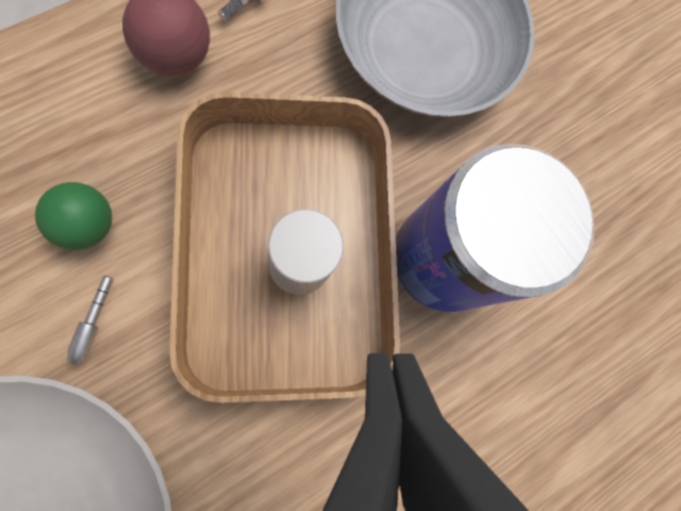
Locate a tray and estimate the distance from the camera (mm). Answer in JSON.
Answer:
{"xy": [232, 223], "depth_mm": 318}

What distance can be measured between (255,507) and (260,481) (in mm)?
14

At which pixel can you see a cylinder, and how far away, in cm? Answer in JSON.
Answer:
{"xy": [303, 250], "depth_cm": 25.7}

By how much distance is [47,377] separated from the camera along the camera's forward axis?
0.950ft

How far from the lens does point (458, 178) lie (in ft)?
0.755

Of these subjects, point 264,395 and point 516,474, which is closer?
point 264,395

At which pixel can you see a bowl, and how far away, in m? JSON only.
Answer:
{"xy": [438, 50], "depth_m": 0.359}

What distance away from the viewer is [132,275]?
1.005 feet

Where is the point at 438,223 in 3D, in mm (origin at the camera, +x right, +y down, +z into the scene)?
(47, -15, 236)

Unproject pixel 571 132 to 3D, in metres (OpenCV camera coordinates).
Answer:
(0.171, -0.091, 0.366)

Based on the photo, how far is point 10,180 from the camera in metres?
0.307

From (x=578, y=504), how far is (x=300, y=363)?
0.200m

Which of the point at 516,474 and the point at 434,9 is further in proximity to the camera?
the point at 434,9

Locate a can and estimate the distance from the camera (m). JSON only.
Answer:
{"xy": [496, 232], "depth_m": 0.225}

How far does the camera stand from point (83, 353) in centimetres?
28.6

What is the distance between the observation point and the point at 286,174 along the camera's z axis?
0.328m

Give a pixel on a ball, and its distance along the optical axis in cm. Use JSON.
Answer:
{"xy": [73, 216], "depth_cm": 27.1}

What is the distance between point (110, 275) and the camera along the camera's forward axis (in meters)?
0.305

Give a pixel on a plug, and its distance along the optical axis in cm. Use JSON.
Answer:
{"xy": [88, 327], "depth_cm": 28.7}

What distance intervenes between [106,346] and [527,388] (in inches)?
10.52

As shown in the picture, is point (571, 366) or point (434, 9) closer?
point (571, 366)

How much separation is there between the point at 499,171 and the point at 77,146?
259 millimetres

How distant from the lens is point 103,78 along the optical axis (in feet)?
1.071
